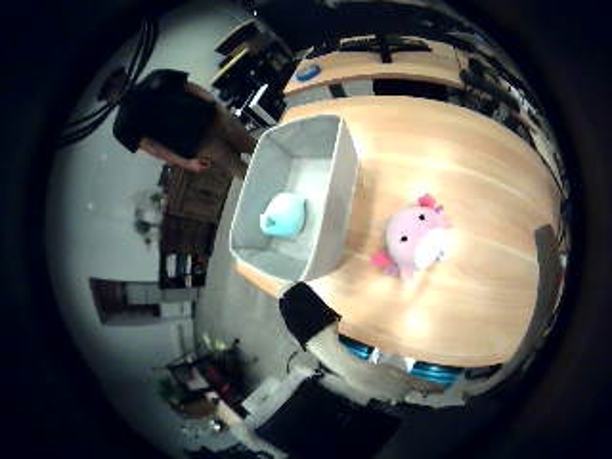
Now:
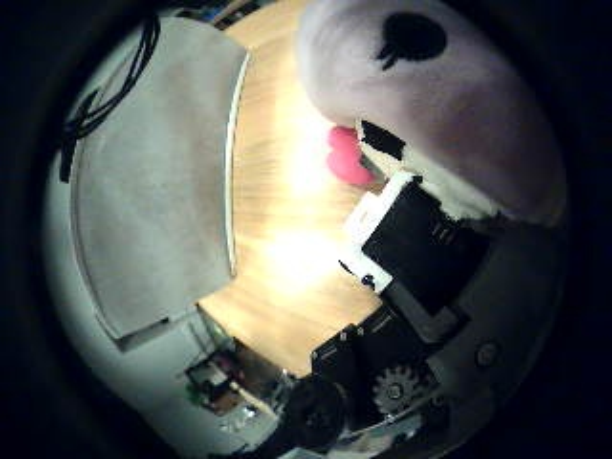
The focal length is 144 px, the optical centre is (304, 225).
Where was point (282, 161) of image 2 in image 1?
[375, 226]
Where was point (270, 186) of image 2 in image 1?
[368, 233]
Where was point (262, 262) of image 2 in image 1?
[357, 262]
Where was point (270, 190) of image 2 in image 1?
[368, 235]
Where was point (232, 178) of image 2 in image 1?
[348, 225]
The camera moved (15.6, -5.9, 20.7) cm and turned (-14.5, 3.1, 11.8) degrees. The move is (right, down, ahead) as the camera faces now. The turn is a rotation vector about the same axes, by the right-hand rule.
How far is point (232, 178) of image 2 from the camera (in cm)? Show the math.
In image 1: (348, 225)
Lens distortion: too large to triangulate
Estimated depth ≈ 14.0 cm
